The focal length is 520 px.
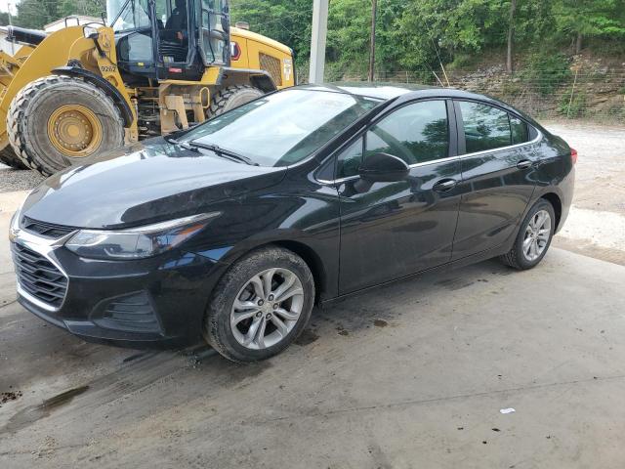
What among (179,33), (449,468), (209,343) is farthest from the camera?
(179,33)

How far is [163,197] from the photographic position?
2.69 m

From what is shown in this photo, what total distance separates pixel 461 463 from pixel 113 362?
1969 millimetres

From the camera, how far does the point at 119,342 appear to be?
2639mm

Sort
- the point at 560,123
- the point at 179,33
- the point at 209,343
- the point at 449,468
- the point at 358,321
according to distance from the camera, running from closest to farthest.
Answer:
the point at 449,468 < the point at 209,343 < the point at 358,321 < the point at 179,33 < the point at 560,123

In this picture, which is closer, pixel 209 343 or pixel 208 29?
pixel 209 343

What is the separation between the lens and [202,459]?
2311 millimetres

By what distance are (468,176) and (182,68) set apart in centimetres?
628

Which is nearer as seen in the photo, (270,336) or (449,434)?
(449,434)

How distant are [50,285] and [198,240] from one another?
0.81 metres

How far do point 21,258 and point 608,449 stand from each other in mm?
3151

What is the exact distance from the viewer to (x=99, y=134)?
285 inches

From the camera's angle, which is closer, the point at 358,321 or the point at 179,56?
the point at 358,321

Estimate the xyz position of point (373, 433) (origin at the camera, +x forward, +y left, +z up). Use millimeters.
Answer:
(2520, -293, -955)

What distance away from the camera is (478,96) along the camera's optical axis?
421cm

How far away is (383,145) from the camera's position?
3418 mm

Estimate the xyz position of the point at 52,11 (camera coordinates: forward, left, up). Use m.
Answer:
(64.31, 31.94, 27.38)

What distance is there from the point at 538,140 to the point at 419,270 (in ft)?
5.87

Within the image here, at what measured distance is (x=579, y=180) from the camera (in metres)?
8.41

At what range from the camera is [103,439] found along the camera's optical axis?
2.41 meters

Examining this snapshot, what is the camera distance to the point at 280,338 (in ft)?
10.2

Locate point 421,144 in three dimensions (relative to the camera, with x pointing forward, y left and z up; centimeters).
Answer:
(365, -76, 63)

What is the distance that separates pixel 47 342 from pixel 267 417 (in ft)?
5.04
